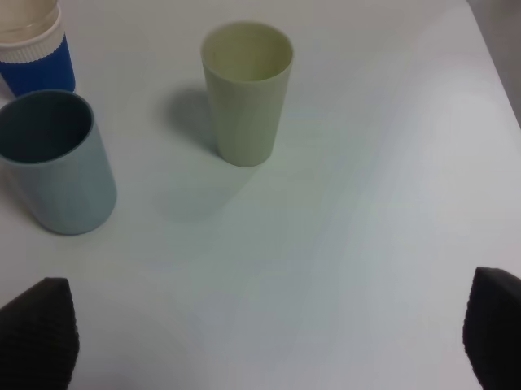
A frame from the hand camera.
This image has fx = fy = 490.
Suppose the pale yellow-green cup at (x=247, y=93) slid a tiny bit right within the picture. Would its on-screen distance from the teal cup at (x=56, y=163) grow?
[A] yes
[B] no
[A]
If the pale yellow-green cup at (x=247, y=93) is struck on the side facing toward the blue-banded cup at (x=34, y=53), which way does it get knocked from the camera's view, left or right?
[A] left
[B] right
[B]
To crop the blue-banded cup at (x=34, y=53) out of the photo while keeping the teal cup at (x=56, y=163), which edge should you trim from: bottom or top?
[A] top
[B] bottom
[A]
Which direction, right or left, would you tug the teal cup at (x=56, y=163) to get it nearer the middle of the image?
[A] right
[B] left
[A]
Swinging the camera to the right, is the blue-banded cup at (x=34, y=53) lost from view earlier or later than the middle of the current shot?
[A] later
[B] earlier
[B]
